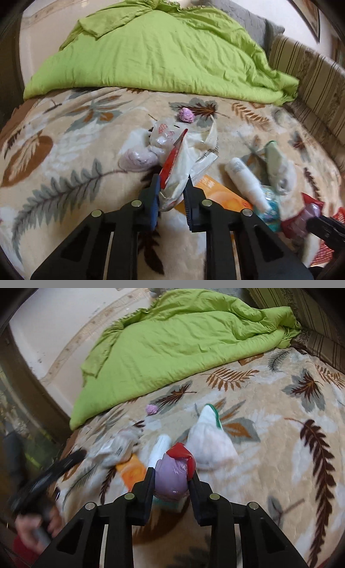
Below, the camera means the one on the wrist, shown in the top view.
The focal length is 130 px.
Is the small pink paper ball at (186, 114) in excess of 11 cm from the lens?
Yes.

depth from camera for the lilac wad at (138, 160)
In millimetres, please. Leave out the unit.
144

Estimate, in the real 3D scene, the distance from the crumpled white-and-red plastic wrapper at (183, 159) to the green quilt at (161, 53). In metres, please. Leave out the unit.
0.362

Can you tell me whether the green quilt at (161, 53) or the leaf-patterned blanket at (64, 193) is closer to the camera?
leaf-patterned blanket

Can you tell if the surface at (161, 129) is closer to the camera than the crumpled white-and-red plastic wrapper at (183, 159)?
No.

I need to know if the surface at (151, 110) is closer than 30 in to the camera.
Yes.

